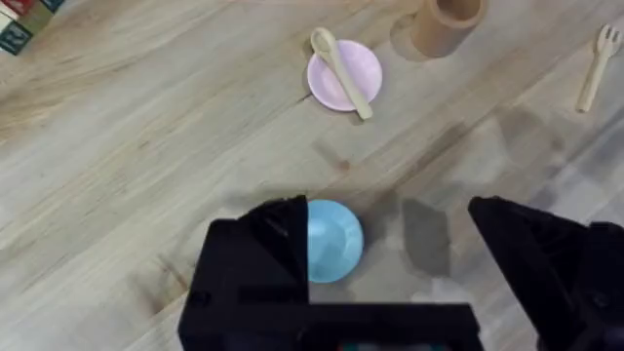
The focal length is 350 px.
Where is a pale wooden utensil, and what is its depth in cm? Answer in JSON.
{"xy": [324, 42], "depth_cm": 37.5}
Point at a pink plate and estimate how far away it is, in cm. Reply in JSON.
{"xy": [361, 59], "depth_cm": 38.1}
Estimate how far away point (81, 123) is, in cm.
36.3
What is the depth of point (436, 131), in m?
0.38
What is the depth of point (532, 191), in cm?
37.4
